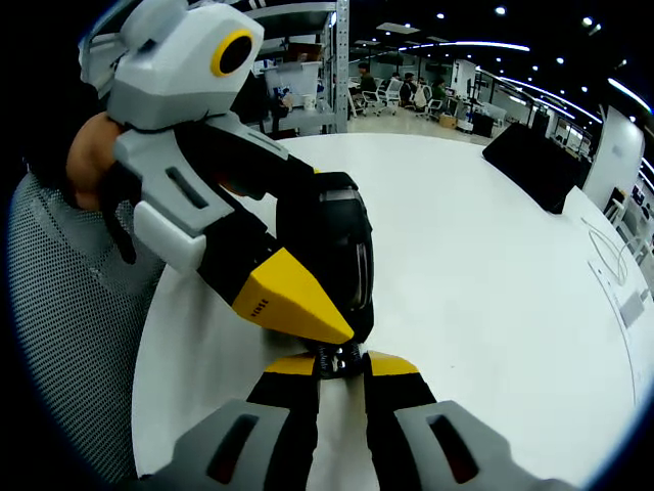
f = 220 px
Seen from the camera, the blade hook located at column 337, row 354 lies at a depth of 4.4 in.
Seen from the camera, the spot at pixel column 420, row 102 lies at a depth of 147.2 in.
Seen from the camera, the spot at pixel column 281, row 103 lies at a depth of 33.6 in.
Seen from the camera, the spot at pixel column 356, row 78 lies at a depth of 139.9 in.
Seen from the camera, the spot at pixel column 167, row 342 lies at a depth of 4.8 in.
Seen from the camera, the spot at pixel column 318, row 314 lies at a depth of 3.2 in.
